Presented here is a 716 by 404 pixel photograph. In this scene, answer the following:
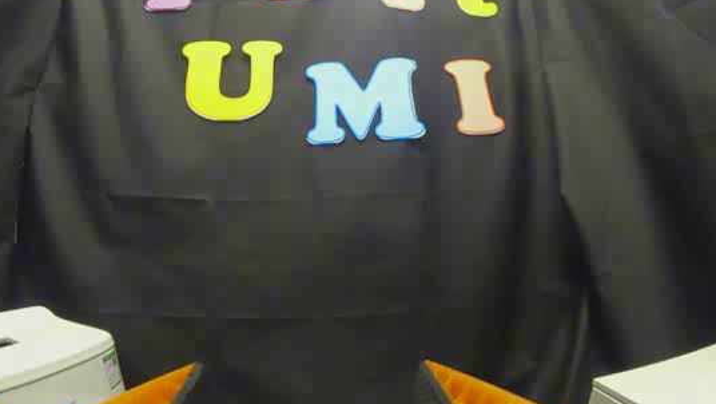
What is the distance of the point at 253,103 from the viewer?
1244mm

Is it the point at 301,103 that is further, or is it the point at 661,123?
the point at 301,103

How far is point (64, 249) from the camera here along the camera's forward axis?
1.016 metres

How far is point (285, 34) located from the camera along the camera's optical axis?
4.268 feet

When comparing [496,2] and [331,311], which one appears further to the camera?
[496,2]

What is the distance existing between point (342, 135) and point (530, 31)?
85.2cm

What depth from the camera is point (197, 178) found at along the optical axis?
3.840 feet

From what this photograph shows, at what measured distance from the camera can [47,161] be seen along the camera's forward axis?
3.381ft

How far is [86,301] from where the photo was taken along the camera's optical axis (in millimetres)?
1026

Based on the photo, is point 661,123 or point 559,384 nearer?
point 661,123

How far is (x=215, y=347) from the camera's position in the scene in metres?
1.107

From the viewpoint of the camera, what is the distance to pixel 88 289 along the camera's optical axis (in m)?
1.033

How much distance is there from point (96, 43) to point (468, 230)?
1.332 m

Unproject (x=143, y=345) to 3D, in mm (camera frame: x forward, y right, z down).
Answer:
(1060, -590, 468)

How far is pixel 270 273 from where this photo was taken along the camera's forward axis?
45.92 inches

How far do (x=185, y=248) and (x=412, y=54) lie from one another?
983mm

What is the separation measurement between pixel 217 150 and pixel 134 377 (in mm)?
800

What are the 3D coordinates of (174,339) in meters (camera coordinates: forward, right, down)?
(1.085, -0.502, 0.441)

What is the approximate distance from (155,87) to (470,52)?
103.2cm

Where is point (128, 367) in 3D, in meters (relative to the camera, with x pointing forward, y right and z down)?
(1.039, -0.639, 0.546)

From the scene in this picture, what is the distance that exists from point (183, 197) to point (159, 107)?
12.62 inches
